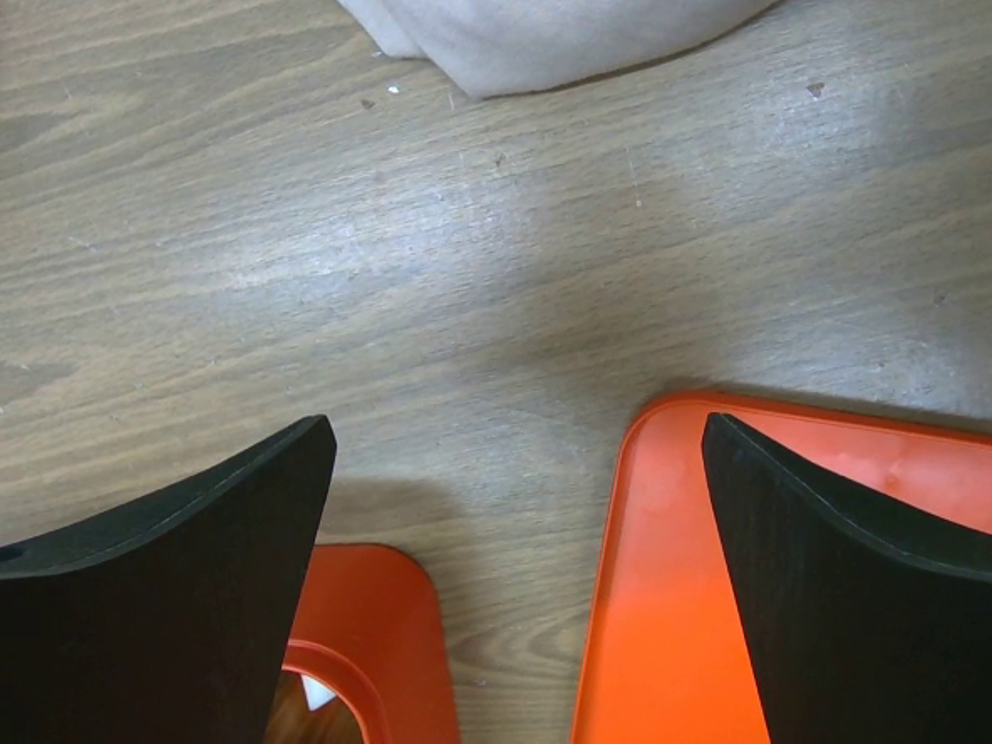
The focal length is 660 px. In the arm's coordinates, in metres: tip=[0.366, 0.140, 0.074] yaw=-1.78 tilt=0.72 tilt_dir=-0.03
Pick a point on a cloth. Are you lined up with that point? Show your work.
Cloth: pixel (553, 9)
Where the gripper would land, going straight down: (550, 377)
Error right in the image ≈ 0.006 m
Error up in the image ≈ 0.098 m
Image right, in the arm's axes = (cos(yaw), sin(yaw)) = (cos(-1.78), sin(-1.78)) = (-0.208, -0.978)
Image up, in the arm's axes = (-sin(yaw), cos(yaw)) = (0.978, -0.208)
Move = error right * image right + error up * image up = 0.006 * (-0.208, -0.978) + 0.098 * (0.978, -0.208) = (0.095, -0.026) m
New position = tip + move = (0.366, 0.140) + (0.095, -0.026) = (0.461, 0.114) m
Distance to move = sqrt(0.095^2 + (-0.026)^2) = 0.098 m
Lined up (within 0.02 m)? 0.098 >= 0.02, so no
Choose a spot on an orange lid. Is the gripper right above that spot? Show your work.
Orange lid: pixel (654, 612)
Where the gripper would land, going straight down: (550, 377)
Error right in the image ≈ 0.033 m
Error up in the image ≈ -0.080 m
Image right, in the arm's axes = (cos(yaw), sin(yaw)) = (cos(-1.78), sin(-1.78)) = (-0.208, -0.978)
Image up, in the arm's axes = (-sin(yaw), cos(yaw)) = (0.978, -0.208)
Move = error right * image right + error up * image up = 0.033 * (-0.208, -0.978) + (-0.080) * (0.978, -0.208) = (-0.085, -0.016) m
New position = tip + move = (0.366, 0.140) + (-0.085, -0.016) = (0.281, 0.124) m
Distance to move = sqrt((-0.085)^2 + (-0.016)^2) = 0.086 m
Lined up (within 0.02 m)? 0.086 >= 0.02, so no
